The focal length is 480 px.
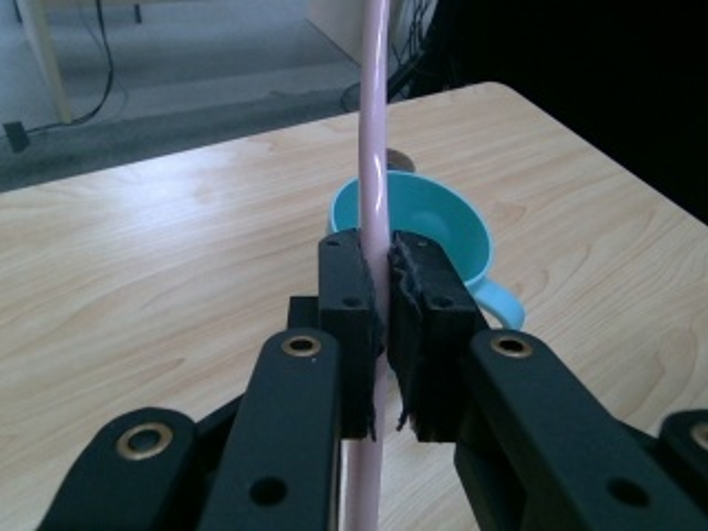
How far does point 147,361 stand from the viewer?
10.81 inches

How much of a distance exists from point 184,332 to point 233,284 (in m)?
0.049

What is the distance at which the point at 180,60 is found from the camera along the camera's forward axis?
1704 millimetres

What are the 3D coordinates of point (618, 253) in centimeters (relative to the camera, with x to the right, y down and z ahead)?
(23.4, -1.1, 43.7)

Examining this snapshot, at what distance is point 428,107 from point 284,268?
11.90 inches

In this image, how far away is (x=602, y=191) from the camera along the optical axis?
1.644ft

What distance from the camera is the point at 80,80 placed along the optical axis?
59.08 inches

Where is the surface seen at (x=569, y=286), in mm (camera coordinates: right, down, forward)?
(172, 17, 394)

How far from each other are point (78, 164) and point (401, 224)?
4.128ft

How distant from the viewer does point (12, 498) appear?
21.4 centimetres

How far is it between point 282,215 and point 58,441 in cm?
21.6

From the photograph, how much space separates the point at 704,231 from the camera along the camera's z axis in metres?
0.491

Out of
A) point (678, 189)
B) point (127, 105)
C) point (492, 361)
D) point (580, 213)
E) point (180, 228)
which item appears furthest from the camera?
point (127, 105)

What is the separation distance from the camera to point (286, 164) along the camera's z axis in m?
0.424

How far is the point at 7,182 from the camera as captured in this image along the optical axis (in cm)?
116.4

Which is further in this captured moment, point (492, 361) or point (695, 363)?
point (695, 363)

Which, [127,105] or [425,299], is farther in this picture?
[127,105]

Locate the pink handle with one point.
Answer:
(372, 167)
